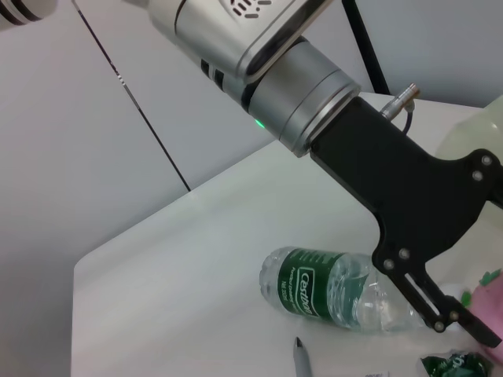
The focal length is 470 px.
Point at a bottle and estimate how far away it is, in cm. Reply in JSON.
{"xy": [332, 287], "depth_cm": 37.5}
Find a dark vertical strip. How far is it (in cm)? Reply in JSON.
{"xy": [374, 71], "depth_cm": 89.1}
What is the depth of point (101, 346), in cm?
54.5
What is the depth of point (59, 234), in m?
0.789
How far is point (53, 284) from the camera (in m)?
0.811
